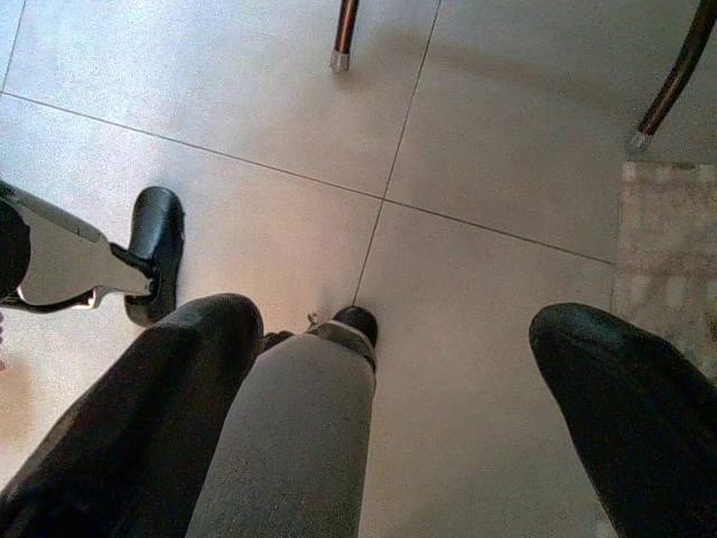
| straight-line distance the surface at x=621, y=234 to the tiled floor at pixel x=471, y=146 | 9 in |
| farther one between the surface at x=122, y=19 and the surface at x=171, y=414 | The surface at x=122, y=19 |
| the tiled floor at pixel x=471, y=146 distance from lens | 24 in |
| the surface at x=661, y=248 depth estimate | 24 in |
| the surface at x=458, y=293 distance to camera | 24 in |
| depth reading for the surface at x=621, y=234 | 24 in |
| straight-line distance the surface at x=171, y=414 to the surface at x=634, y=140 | 27 in |
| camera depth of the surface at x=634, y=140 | 23 in |
